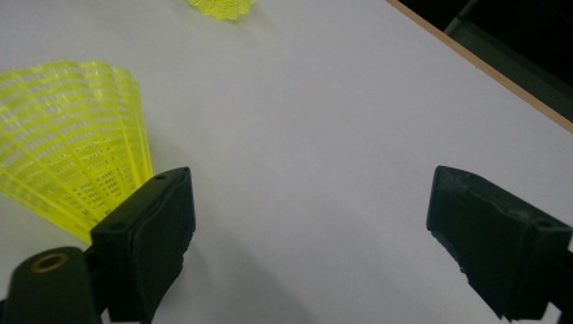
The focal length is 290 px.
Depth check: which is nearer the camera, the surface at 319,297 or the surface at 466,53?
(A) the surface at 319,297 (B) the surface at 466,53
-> A
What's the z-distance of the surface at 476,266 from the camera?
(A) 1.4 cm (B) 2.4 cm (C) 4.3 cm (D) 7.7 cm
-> D
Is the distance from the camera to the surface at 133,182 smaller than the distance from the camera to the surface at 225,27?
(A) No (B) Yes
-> B
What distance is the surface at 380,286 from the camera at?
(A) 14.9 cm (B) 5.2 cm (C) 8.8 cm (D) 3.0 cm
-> A
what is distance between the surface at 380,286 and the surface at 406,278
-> 1.8 cm
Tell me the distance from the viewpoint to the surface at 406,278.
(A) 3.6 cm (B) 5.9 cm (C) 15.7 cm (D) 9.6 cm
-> C
